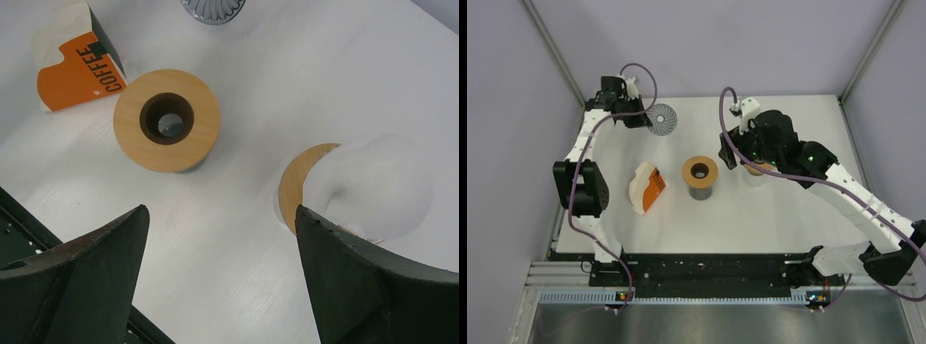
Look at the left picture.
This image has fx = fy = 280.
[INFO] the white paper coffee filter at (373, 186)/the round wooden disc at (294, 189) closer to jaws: The white paper coffee filter.
